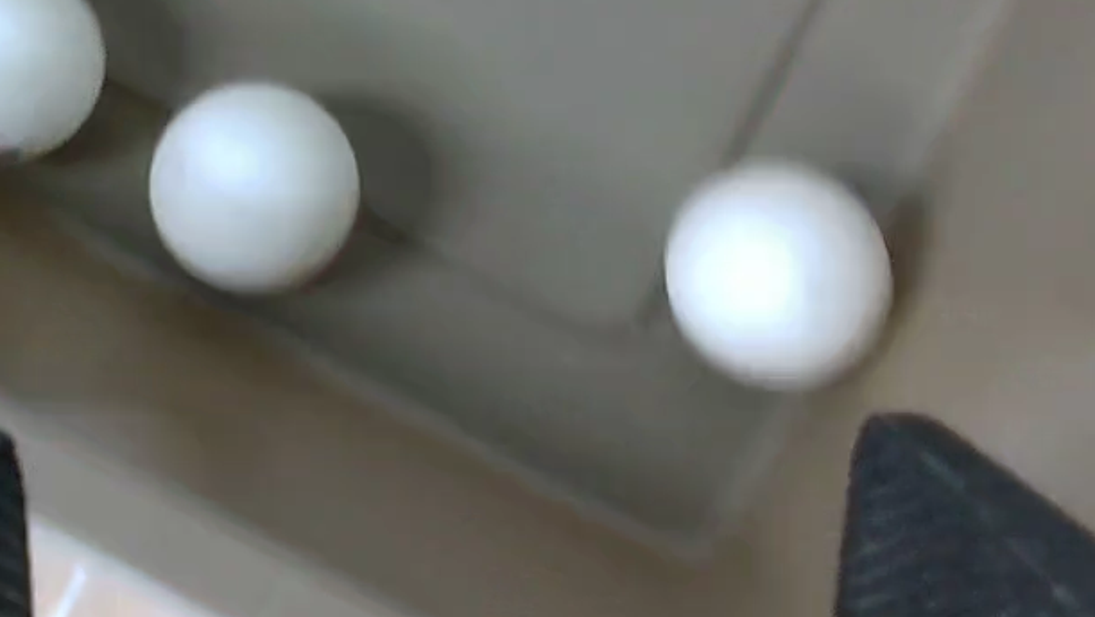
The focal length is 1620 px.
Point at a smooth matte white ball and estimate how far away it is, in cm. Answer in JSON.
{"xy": [255, 182], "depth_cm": 28.9}
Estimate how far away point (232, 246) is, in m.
0.289
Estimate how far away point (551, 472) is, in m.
0.321
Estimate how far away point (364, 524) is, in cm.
26.0
